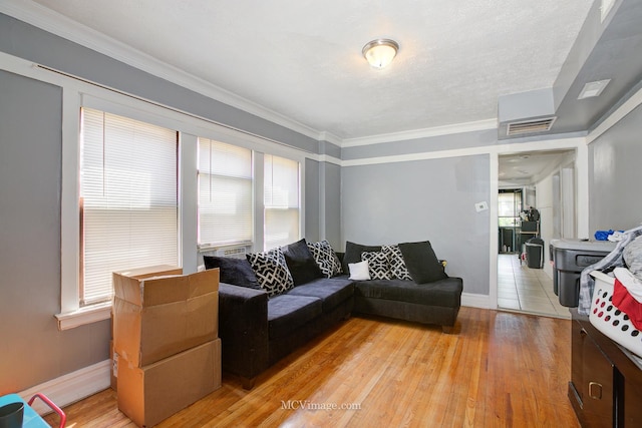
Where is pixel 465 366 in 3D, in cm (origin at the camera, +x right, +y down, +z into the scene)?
(122, 128, 247)

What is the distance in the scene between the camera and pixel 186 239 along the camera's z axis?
2748 mm

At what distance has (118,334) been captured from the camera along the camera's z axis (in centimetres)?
190

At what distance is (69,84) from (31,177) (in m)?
0.68

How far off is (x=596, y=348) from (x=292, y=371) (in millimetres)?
1976

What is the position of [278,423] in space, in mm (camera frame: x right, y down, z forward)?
(-259, 1275, 1783)

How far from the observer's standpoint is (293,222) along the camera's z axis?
424 centimetres

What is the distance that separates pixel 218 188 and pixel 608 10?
314 centimetres

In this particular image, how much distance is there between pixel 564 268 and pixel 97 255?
3171mm

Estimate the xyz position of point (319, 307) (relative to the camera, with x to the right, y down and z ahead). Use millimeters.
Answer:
(-15, 906, 2848)

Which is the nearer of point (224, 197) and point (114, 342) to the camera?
point (114, 342)

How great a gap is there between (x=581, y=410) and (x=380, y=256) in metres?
2.37

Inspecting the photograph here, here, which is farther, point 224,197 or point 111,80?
point 224,197

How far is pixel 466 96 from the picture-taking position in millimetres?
3205

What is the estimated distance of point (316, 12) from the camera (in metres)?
1.86

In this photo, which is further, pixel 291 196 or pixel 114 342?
pixel 291 196

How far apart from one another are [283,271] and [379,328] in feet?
4.23

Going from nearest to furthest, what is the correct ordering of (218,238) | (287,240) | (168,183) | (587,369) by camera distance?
1. (587,369)
2. (168,183)
3. (218,238)
4. (287,240)

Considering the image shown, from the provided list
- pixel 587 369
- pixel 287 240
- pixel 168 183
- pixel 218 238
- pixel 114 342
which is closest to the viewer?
pixel 587 369

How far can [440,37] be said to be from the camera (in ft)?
6.93

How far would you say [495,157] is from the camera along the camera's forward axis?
13.0 feet

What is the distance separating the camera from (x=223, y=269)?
2.63 metres

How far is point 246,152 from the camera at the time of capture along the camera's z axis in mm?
3471
